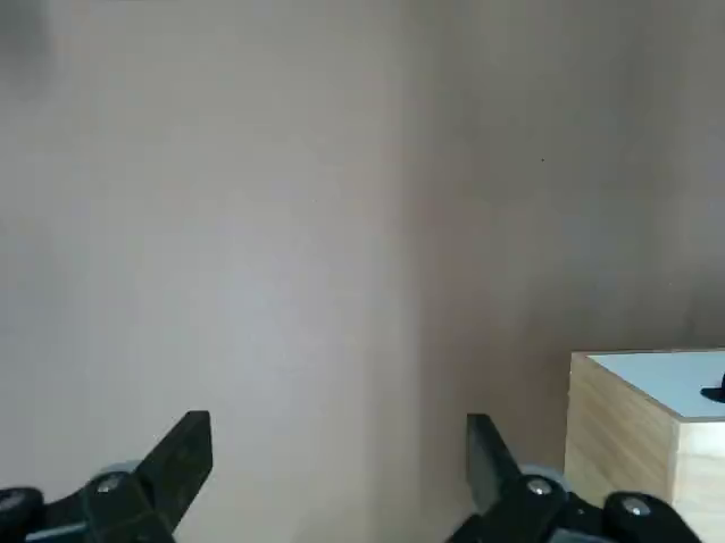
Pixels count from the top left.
**Question:** What's the distance to point x=134, y=395 from the camera position?
A: 11.0 inches
B: 23.9 inches
C: 52.2 inches
**Answer:** B

**Question:** From where this photo was taken, how far away is point x=464, y=426?
A: 15.7 inches
B: 24.5 inches
**Answer:** B

**Question:** Please give distance of point x=240, y=214 from point x=167, y=226.
A: 3.8 inches
B: 5.4 inches
**Answer:** A

**Question:** How much is the distance from point x=464, y=426 to point x=301, y=175?
A: 9.8 inches
B: 16.3 inches
**Answer:** B

**Question:** Report the depth value at point x=274, y=509.
A: 12.7 inches
B: 25.0 inches
**Answer:** B

